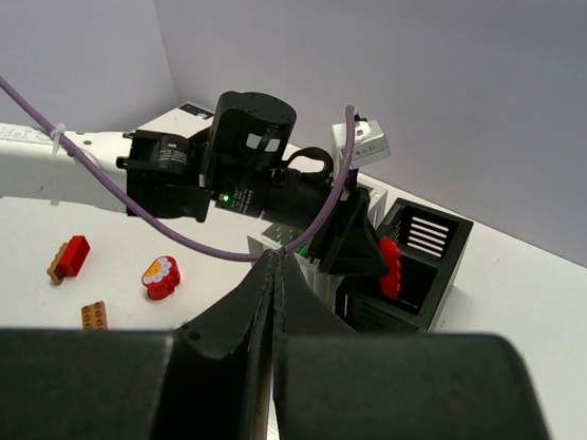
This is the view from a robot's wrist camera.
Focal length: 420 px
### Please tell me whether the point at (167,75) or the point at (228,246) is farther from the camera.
The point at (167,75).

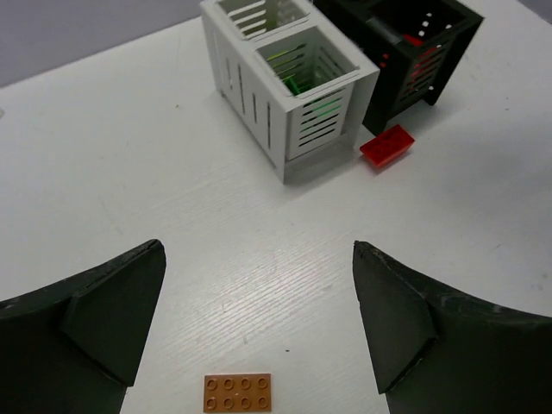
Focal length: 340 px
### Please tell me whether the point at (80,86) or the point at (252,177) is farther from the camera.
The point at (80,86).

